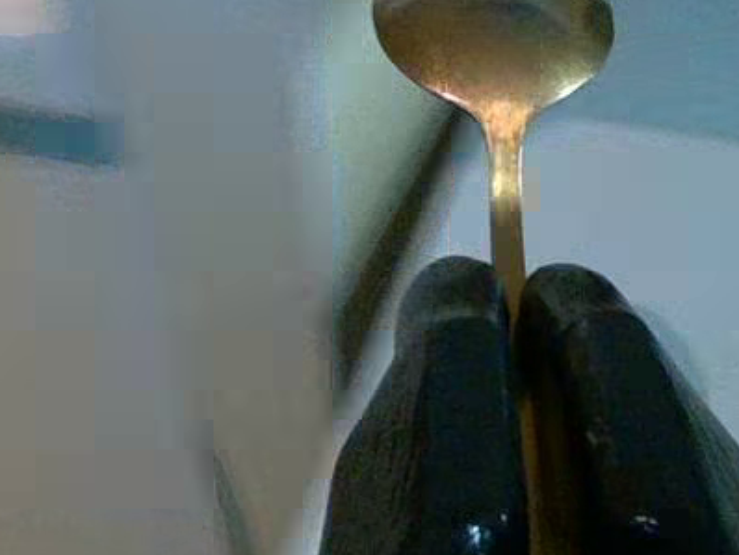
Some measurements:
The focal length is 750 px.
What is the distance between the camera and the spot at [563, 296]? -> The z-distance from the camera to the spot at [563, 296] is 86 millimeters.
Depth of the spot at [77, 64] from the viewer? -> The spot at [77, 64] is at a depth of 272 millimeters.
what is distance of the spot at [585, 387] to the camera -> The depth of the spot at [585, 387] is 69 millimeters.
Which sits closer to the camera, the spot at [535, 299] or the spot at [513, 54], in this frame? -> Comparing how far the spot at [535, 299] and the spot at [513, 54] are from the camera, the nearer is the spot at [535, 299].
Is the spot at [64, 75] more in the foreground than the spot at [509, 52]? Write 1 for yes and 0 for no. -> 0
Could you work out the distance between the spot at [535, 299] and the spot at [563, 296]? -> The distance of the spot at [535, 299] from the spot at [563, 296] is about 5 millimeters.
